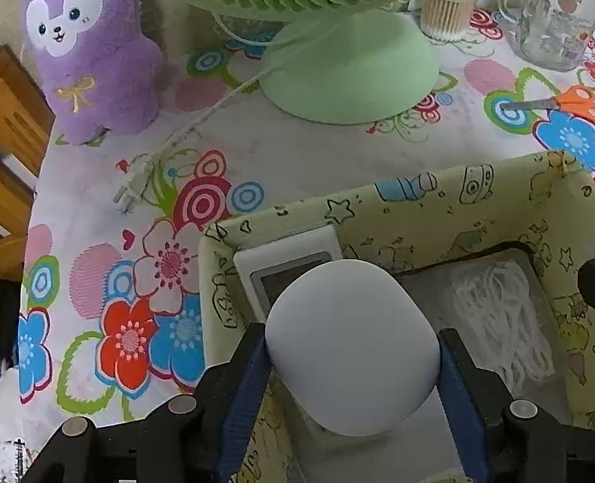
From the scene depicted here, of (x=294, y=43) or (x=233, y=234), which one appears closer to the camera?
(x=233, y=234)

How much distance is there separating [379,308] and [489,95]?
0.29 meters

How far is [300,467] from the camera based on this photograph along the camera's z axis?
0.600 ft

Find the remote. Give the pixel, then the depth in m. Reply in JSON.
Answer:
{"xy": [284, 268], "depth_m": 0.146}

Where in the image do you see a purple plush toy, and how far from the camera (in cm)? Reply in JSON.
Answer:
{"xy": [89, 32], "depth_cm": 25.2}

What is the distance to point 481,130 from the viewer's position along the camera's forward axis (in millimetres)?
284

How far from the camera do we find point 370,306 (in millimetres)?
107

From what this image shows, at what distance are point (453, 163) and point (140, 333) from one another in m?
0.27

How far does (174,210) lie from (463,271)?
220 millimetres

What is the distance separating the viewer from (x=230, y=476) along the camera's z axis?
2.82 inches

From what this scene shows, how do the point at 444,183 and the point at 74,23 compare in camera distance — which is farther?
the point at 74,23

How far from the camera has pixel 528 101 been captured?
29.1 centimetres

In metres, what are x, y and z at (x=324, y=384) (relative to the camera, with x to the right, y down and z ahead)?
(0.007, 0.041, 0.104)

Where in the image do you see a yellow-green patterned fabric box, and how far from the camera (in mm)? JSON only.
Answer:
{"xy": [406, 195], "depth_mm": 158}

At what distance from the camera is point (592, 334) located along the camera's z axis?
0.494 feet

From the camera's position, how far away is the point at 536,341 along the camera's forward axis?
0.606 ft

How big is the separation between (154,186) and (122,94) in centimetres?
9.5

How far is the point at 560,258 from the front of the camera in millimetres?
175

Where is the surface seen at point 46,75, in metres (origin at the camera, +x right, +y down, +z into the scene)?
(-0.242, -0.150, 0.273)

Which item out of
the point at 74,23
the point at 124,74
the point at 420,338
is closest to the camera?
the point at 420,338
